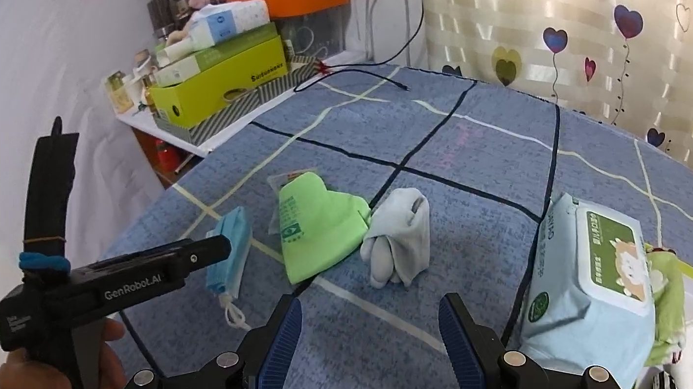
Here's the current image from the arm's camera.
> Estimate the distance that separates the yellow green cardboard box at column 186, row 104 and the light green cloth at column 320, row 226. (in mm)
390
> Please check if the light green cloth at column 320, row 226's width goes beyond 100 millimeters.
No.
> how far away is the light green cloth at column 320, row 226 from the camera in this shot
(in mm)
269
